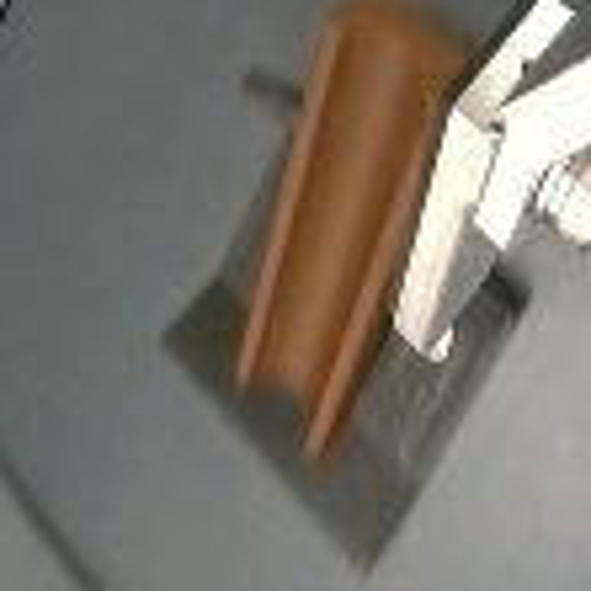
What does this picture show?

A long brown grooved piece lies at a slant over a dark grey four-sided patch on a grey surface, with a pale metallic gripper-like part beside it on the right.

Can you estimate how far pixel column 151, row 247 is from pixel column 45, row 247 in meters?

Measured point to point, pixel column 45, row 247 and pixel column 151, row 247 are 0.067 m apart.

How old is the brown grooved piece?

The photo doesn't show how old it is, so I can't tell.

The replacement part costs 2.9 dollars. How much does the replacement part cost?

The replacement part costs 2.9 dollars.

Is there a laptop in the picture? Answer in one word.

No

